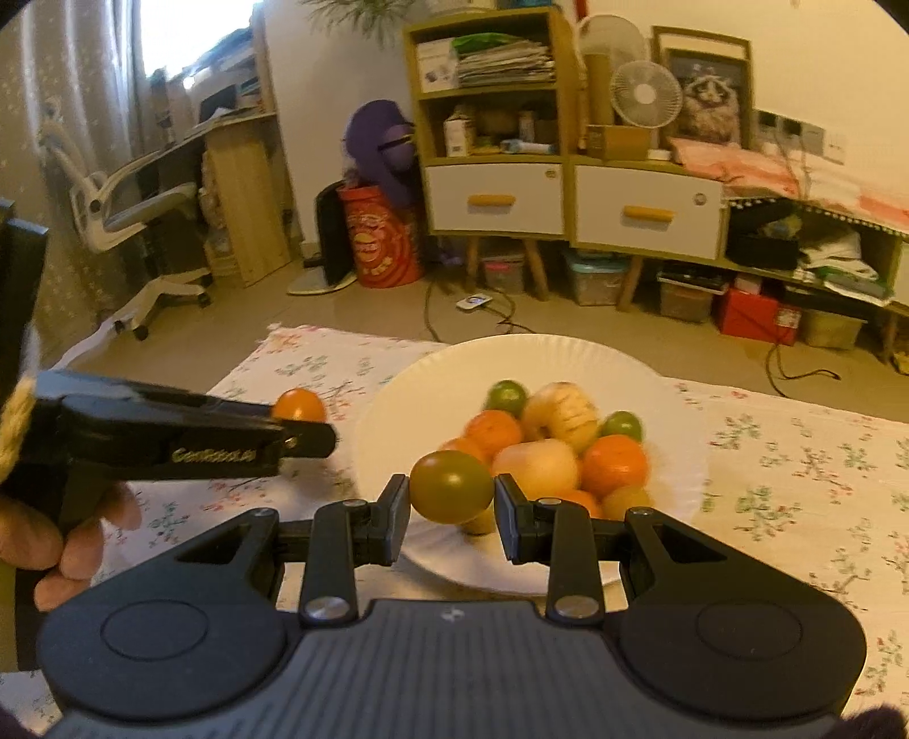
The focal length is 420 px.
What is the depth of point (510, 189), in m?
0.959
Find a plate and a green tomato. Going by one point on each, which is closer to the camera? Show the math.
Plate: at (427, 403), depth: about 29.2 cm
Green tomato: at (453, 486), depth: about 13.3 cm
Compare the depths: 13.3 < 29.2
Closer to the camera: green tomato
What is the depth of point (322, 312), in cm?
127.5
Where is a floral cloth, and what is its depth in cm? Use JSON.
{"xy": [806, 491], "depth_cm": 20.4}
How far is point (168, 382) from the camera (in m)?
1.072
